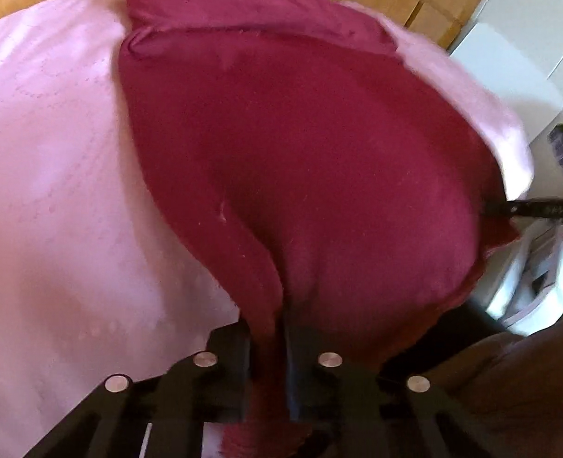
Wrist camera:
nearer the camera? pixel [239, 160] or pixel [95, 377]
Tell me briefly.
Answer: Pixel [95, 377], by the look of it.
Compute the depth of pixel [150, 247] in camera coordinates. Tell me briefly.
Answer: It's roughly 11.7 centimeters from the lens.
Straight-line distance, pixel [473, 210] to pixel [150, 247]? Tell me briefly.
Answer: The distance is about 26.0 centimeters.
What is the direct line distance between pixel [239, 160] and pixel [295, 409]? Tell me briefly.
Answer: Around 12.7 centimeters.
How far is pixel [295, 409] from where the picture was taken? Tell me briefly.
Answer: I'd estimate 6.3 centimeters.
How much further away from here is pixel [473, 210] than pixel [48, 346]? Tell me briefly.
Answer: About 14.4 centimeters further away.
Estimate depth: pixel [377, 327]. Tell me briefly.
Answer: I'd say 14.2 centimeters.
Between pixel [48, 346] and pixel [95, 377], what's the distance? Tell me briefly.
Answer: About 2.4 centimeters, straight-line.
